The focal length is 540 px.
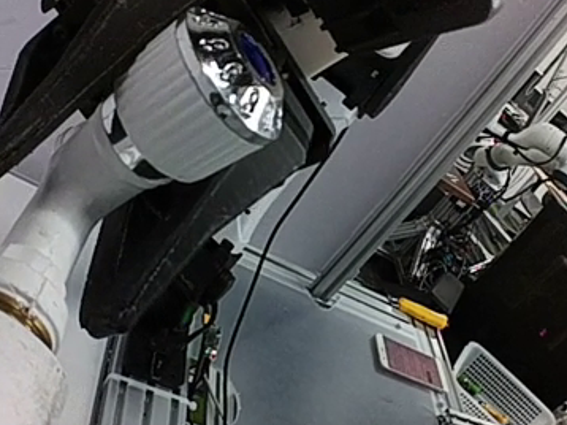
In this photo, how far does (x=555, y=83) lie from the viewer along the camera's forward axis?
2833 mm

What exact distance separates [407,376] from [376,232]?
0.787 ft

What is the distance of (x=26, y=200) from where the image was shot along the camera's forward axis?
2.156 feet

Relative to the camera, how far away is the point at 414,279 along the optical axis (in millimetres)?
2513

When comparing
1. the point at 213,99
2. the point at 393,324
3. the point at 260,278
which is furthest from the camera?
the point at 393,324

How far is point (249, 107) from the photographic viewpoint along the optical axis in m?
0.117

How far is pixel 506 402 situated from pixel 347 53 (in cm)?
142.8

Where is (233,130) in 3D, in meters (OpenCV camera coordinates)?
(-0.011, -0.018, 0.116)

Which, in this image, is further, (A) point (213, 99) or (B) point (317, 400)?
(B) point (317, 400)

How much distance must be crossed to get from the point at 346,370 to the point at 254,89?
0.687 m

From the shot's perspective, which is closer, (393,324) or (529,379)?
(393,324)

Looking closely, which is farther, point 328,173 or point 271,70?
point 328,173

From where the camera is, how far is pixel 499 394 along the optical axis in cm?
133.2

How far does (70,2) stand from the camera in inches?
6.12

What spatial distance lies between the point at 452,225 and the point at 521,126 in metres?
0.636

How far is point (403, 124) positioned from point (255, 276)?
295 millimetres

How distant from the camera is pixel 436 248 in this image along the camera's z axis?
2.681 metres

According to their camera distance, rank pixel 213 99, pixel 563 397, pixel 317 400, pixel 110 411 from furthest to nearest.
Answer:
pixel 563 397
pixel 317 400
pixel 110 411
pixel 213 99

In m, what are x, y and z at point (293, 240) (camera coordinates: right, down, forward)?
(0.015, 0.041, 0.803)

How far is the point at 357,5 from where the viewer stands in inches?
5.01

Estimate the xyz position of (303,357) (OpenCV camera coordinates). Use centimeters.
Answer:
(2.7, 19.9, 72.2)

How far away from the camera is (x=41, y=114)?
106 millimetres

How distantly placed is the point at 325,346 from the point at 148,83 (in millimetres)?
695
